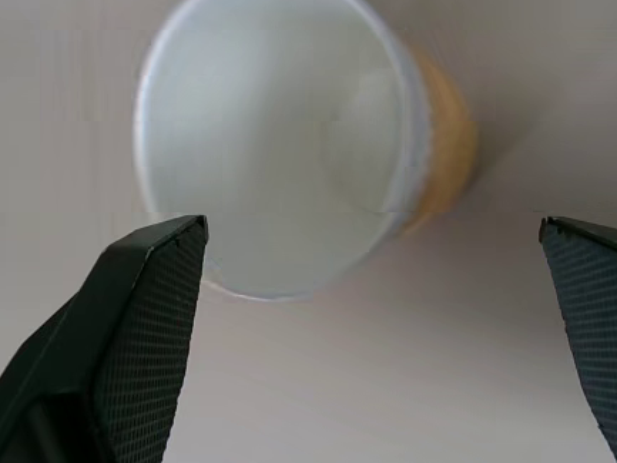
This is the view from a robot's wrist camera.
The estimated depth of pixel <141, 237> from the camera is 8.9 cm.
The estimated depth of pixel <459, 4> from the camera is 18.5 cm.
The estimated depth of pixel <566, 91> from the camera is 17.2 cm.
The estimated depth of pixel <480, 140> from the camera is 18.6 cm.
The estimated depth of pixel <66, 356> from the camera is 6.3 cm.
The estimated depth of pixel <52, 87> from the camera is 31.5 cm.
